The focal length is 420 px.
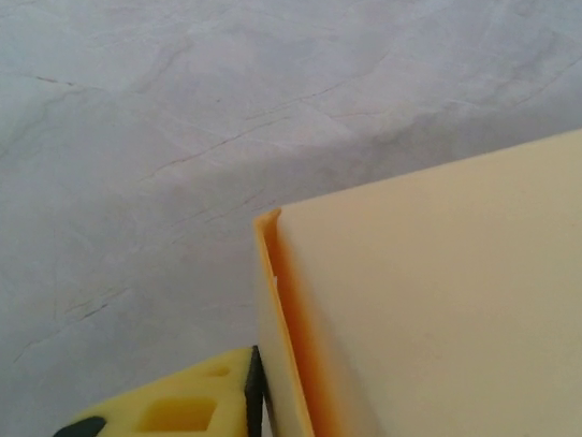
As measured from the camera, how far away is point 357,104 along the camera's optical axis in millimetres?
203

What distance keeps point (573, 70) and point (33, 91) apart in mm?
281

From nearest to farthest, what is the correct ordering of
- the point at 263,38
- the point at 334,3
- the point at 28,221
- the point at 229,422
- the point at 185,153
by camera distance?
the point at 229,422
the point at 28,221
the point at 185,153
the point at 263,38
the point at 334,3

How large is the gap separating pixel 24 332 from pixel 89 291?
0.023m

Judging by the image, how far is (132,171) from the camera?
0.172m

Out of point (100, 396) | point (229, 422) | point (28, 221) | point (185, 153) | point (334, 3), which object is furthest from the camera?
point (334, 3)

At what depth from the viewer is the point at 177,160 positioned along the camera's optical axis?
6.97 inches

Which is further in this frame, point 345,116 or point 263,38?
point 263,38

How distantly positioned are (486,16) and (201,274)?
8.99 inches

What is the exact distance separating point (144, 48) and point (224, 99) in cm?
5.1

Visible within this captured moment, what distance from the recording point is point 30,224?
6.15 inches

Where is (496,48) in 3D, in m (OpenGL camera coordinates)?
(0.117, 0.096, -0.237)

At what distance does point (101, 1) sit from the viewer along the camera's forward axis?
220mm

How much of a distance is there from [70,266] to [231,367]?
99 millimetres

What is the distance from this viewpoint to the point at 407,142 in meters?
0.196

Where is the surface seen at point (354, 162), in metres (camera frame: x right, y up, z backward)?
(0.028, 0.025, -0.186)

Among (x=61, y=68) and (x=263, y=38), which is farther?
(x=263, y=38)

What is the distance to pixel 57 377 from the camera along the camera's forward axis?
0.436 feet

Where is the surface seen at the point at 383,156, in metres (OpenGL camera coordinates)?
(0.042, 0.028, -0.190)

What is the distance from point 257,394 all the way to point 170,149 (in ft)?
0.418

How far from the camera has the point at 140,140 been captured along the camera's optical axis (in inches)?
7.08

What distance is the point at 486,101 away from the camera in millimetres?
215

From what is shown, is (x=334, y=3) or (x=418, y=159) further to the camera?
(x=334, y=3)
